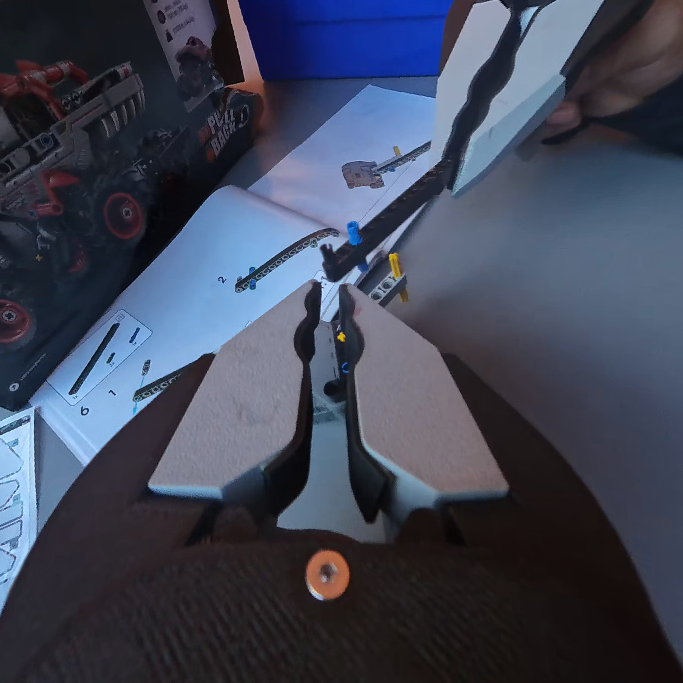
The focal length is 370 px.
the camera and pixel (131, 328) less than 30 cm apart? Yep
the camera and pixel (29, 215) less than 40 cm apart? Yep
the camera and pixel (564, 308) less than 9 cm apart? Nope
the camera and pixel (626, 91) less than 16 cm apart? Nope
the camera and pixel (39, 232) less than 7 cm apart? Nope
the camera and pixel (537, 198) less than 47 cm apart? Yep
